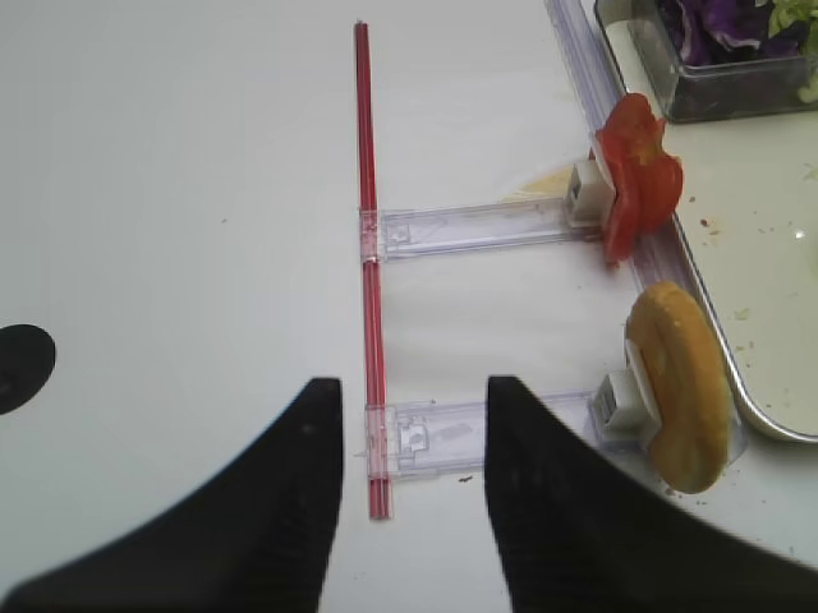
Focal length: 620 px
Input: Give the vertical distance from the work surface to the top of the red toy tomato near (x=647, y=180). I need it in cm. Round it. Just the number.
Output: 6
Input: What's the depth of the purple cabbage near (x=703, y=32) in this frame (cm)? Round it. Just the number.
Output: 45
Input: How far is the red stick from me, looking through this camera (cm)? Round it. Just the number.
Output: 32
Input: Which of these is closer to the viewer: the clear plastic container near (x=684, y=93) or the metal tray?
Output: metal tray
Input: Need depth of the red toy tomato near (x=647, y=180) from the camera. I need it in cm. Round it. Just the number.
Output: 36
